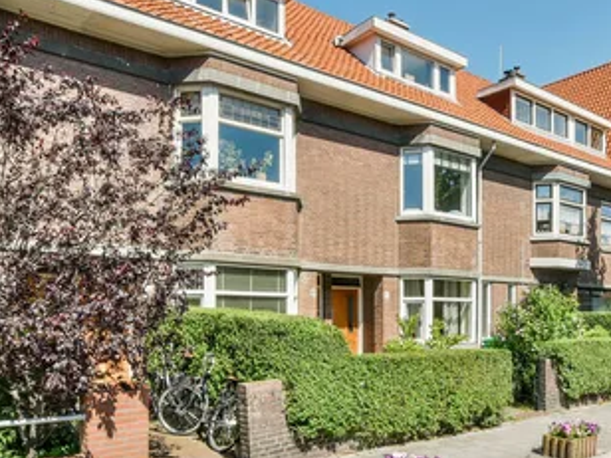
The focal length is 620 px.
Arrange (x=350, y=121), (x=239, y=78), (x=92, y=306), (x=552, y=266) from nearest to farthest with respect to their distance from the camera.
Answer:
1. (x=92, y=306)
2. (x=239, y=78)
3. (x=350, y=121)
4. (x=552, y=266)

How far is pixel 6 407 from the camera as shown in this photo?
801 centimetres

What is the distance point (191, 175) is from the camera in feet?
25.9

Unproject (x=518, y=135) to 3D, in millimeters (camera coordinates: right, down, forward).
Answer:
(6686, -2929, 18650)

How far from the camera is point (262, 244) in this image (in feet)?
40.8

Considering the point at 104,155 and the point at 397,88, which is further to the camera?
the point at 397,88

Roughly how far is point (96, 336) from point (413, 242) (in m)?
9.96

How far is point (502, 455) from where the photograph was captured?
9.81 meters

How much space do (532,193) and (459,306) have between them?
5.33 metres

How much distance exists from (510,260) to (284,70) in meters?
9.93

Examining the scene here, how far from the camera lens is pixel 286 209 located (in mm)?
12828

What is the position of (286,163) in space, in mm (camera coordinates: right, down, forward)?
(-376, -1399, 12924)

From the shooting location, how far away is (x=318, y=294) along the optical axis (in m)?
14.7

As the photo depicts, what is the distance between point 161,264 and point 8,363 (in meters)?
1.86

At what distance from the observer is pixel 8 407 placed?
7.98 meters

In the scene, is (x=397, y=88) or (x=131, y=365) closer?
(x=131, y=365)

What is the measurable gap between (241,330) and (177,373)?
1.53 metres

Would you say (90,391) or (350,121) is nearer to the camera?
(90,391)

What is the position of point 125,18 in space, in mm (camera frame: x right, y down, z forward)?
(-3112, -3683, 10706)

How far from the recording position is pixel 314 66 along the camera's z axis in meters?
13.2

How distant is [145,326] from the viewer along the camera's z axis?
7383mm

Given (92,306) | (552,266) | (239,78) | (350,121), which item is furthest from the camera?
(552,266)

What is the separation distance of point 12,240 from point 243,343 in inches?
137
